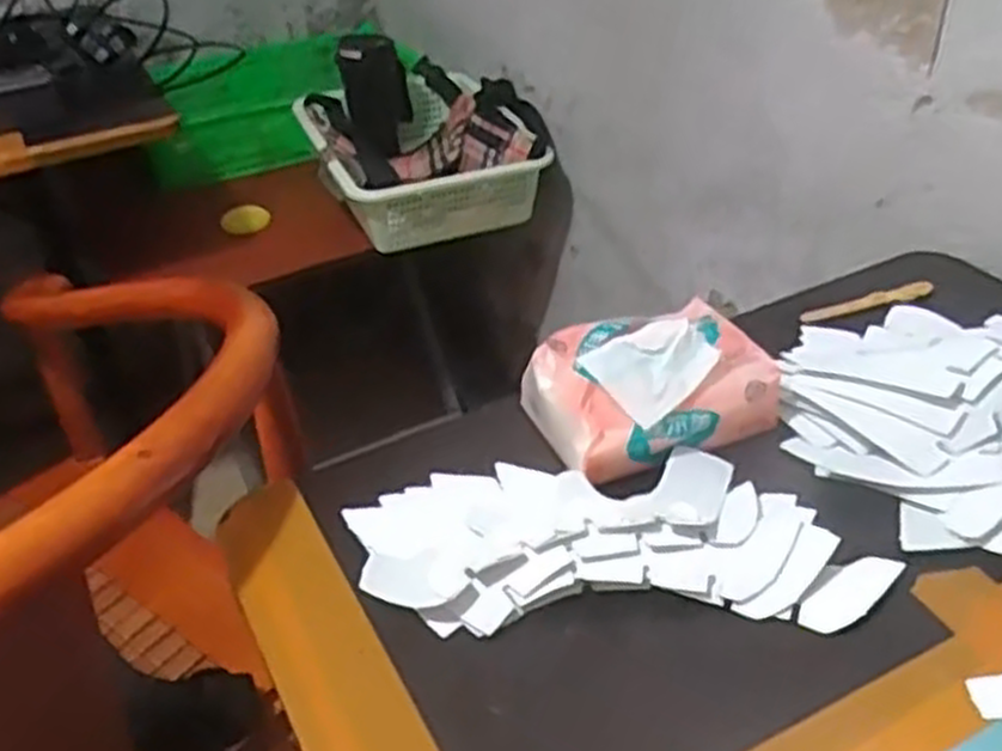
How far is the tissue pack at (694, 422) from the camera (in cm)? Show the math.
Opposite edges: (531, 421), (762, 349)
Real span ≈ 15.0 cm
Apparent span = sqrt((762 - 531)^2 + (421 - 349)^2) = 242 px
Focal length ≈ 940 px
Depth = focal length * real span / apparent span = 940 * 15.0 / 242 = 58.3 cm
